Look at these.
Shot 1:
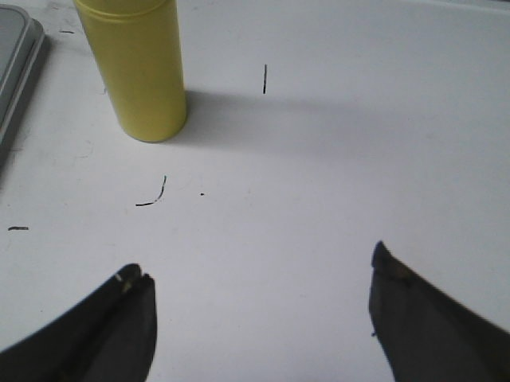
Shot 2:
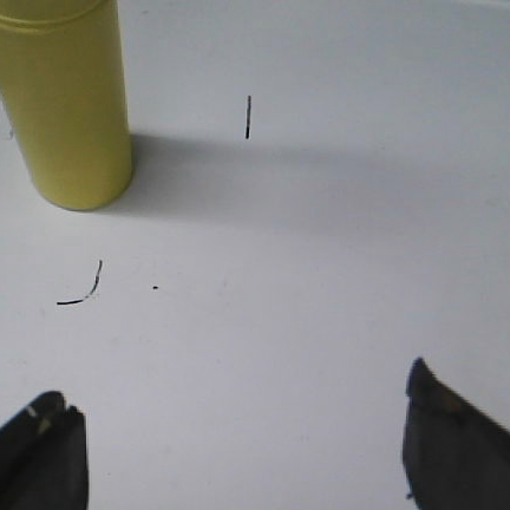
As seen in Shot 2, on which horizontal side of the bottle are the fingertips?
Right.
